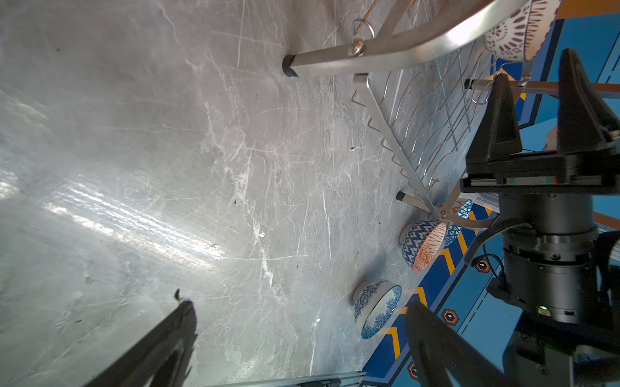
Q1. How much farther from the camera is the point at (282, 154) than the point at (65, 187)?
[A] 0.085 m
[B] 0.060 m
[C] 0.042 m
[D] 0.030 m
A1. A

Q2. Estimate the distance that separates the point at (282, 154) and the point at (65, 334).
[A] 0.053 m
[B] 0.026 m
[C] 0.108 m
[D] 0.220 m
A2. D

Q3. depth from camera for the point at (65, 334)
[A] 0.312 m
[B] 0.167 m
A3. B

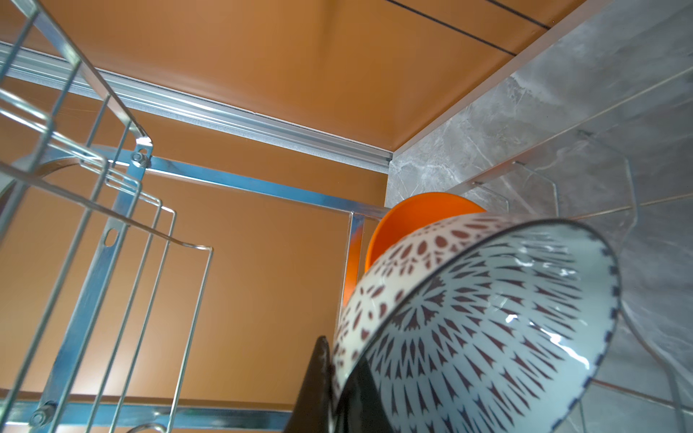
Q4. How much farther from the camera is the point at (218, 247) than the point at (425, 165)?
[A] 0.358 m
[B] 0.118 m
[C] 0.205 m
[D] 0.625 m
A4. B

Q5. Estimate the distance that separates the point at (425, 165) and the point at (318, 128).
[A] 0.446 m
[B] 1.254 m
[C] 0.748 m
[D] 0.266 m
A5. D

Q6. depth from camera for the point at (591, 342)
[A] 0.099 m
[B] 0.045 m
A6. A

